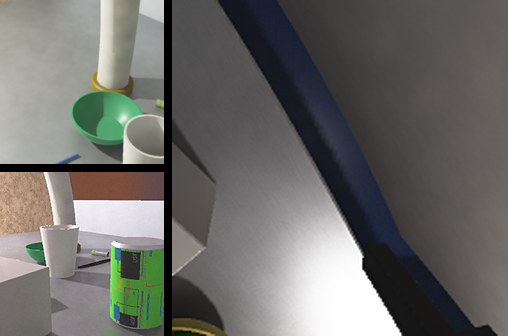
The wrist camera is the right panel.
camera distance the spot at pixel column 503, row 280 minus the spot at pixel column 199, row 171 ... 271 mm
camera distance the spot at pixel column 293, row 105 minus the spot at pixel column 425, row 25 ... 679 mm
camera distance the spot at pixel column 485, row 196 minus the spot at pixel column 249, row 269 ... 172 mm
the spot at pixel column 206, row 278 depth from viewpoint ... 250 mm
the spot at pixel column 206, row 278–the spot at pixel column 199, row 171 distance ... 89 mm
